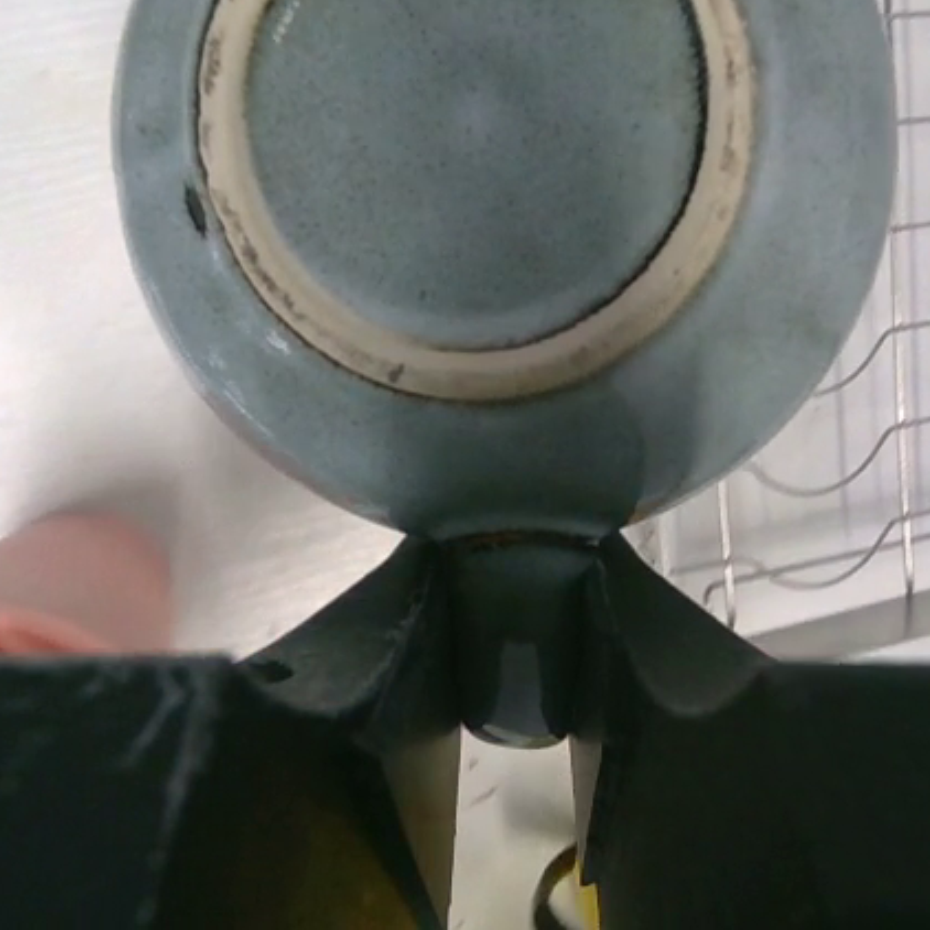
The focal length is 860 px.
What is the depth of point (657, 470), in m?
0.099
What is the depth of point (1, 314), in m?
0.282
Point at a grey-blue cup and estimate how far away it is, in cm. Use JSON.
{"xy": [505, 164], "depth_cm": 8.6}
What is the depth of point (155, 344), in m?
0.297
